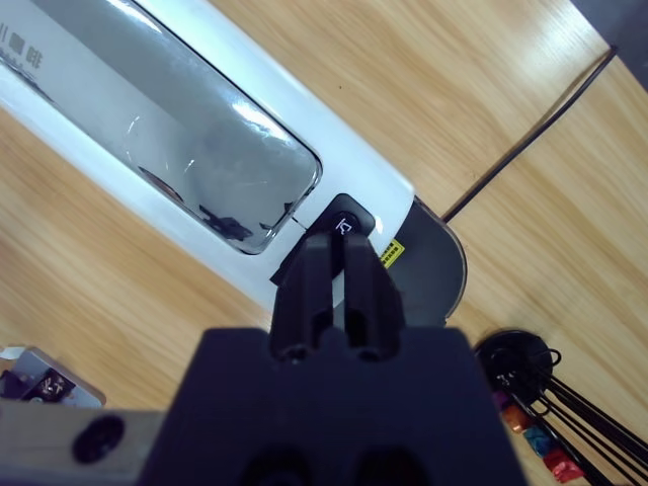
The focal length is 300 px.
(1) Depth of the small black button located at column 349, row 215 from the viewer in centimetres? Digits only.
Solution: 12.1
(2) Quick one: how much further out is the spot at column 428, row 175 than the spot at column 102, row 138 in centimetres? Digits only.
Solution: 22.4
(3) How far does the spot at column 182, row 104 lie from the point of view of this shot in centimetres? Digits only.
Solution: 11.3
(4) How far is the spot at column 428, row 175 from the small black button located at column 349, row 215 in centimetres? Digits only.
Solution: 25.2
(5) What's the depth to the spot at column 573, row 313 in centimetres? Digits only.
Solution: 37.6
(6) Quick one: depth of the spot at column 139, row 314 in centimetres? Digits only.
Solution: 34.5
